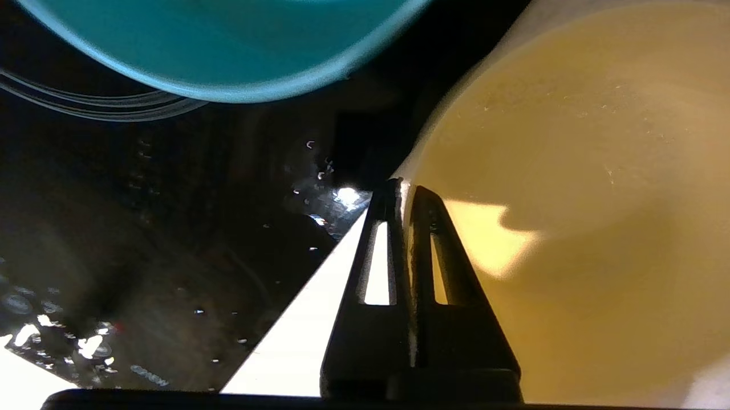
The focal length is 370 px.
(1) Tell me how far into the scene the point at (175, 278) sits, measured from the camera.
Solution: Approx. 17.5 cm
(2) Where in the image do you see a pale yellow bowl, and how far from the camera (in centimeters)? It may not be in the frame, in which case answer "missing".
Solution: (576, 188), 14.3 cm
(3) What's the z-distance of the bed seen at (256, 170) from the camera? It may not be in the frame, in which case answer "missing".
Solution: missing
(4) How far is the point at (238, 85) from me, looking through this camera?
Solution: Approx. 7.9 cm
